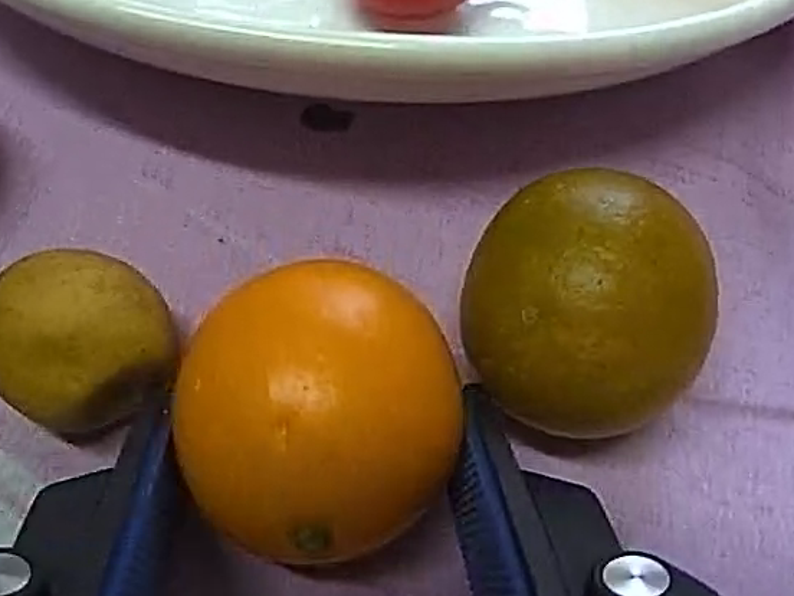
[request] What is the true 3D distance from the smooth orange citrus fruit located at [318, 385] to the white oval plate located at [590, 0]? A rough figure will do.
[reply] approximately 5 inches
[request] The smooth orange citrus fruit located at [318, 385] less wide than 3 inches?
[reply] yes
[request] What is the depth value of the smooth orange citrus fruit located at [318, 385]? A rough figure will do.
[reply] approximately 4 inches
